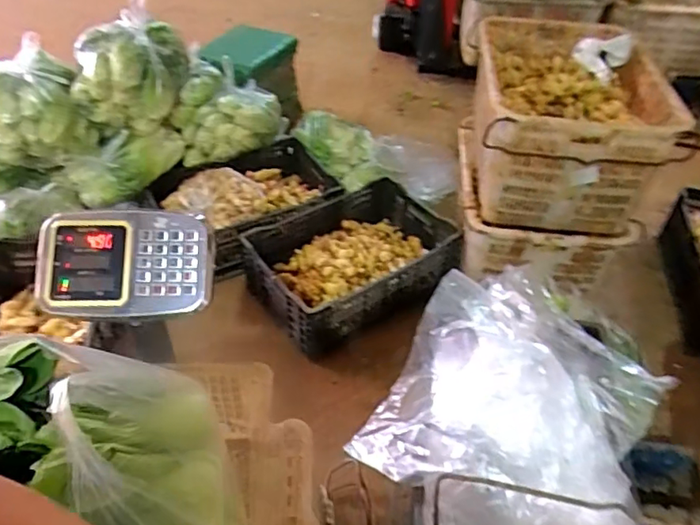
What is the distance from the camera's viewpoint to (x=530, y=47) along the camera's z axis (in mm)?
1729

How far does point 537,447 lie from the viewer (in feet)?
3.159

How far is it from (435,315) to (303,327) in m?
0.507

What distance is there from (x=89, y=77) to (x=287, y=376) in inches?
42.89

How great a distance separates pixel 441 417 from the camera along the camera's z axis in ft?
3.514

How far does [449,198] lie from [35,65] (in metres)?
1.487

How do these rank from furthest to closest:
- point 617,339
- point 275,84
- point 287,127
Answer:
point 275,84, point 287,127, point 617,339

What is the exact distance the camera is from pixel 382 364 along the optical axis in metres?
1.588

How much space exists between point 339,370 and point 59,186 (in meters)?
1.053

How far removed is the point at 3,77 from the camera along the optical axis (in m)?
1.633

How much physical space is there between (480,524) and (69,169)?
1539mm

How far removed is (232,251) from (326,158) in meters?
0.650

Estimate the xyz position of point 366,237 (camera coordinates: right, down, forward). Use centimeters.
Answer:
(5.4, -8.3, 183.3)

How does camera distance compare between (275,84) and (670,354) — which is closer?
(670,354)

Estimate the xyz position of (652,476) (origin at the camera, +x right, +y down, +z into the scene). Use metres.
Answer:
(0.710, 0.504, 1.293)

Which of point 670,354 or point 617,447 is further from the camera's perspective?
point 670,354

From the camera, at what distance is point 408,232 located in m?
1.921

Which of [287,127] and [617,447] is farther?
[287,127]

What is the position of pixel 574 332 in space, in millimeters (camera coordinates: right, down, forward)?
(495, 155, 1213)

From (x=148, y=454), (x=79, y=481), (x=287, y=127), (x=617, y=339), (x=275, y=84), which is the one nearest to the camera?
(x=79, y=481)

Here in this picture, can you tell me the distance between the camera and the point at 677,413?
60.26 inches

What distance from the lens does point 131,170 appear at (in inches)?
66.95

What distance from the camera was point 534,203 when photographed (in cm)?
145.1
